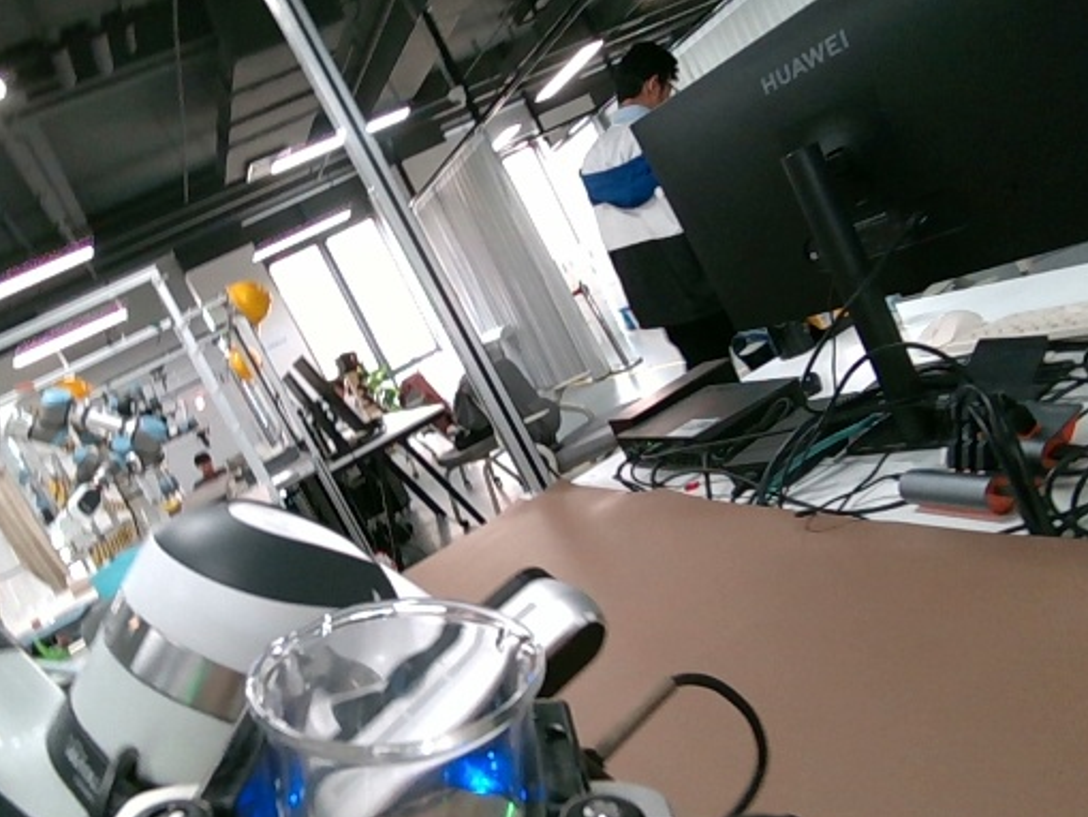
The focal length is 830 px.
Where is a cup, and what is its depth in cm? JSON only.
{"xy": [390, 708], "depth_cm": 16.2}
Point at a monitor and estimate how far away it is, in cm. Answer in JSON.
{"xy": [952, 99], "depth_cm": 76.5}
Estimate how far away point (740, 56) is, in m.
0.906
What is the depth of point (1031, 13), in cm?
69.3
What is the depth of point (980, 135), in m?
0.763
